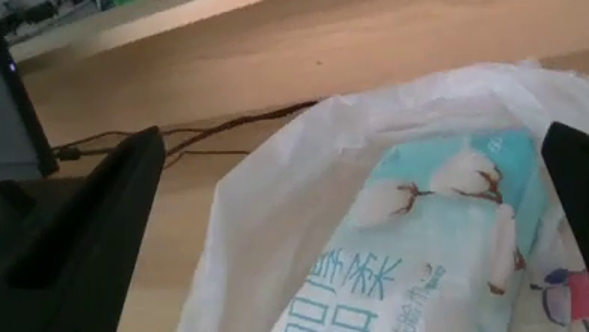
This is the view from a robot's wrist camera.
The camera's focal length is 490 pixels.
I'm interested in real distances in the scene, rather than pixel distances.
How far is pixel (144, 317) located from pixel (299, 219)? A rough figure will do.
154 mm
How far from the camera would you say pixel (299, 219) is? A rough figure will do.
337 mm
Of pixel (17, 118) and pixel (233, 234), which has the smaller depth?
pixel (233, 234)
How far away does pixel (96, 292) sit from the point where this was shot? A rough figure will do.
86 mm
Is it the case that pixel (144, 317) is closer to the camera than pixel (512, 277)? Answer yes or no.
no
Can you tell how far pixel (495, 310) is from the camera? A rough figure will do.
240 mm
